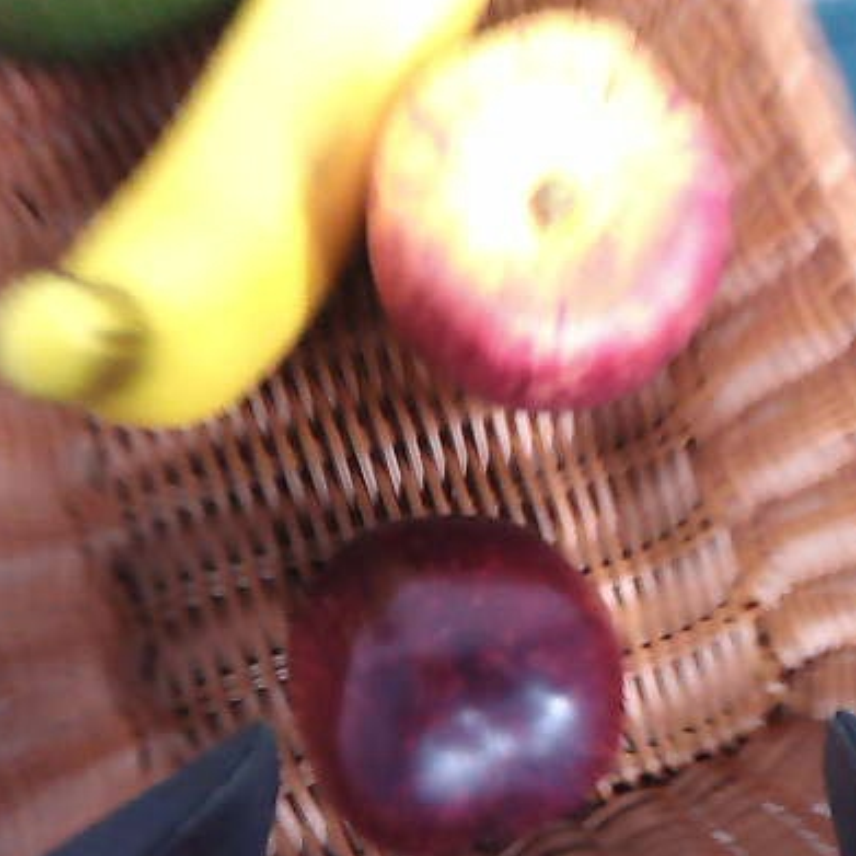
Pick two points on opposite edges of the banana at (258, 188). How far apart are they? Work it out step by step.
Actual size ~ 4.0 cm
Opposite edges: (175, 119), (340, 256)
Apparent size = sqrt((340 - 175)**2 + (256 - 119)**2) = 214 px
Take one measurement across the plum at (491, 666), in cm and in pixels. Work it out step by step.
Actual size ~ 5.9 cm
Opposite edges: (298, 731), (612, 626)
Apparent size = sqrt((612 - 298)**2 + (731 - 626)**2) = 331 px
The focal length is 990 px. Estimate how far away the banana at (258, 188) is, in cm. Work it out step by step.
Distance = focal length * actual size / apparent size = 990 * 4.0 / 214 = 18.5 cm
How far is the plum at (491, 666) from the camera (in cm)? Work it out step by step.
Distance = focal length * actual size / apparent size = 990 * 5.9 / 331 = 17.6 cm
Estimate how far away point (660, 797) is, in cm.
22.3
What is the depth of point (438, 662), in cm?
16.2
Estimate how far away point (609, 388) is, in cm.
18.6
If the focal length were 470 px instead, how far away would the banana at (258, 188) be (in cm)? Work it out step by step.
Distance = focal length * actual size / apparent size = 470 * 4.0 / 214 = 8.8 cm
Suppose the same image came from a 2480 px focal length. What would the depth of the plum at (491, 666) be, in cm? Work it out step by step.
Distance = focal length * actual size / apparent size = 2480 * 5.9 / 331 = 44.2 cm
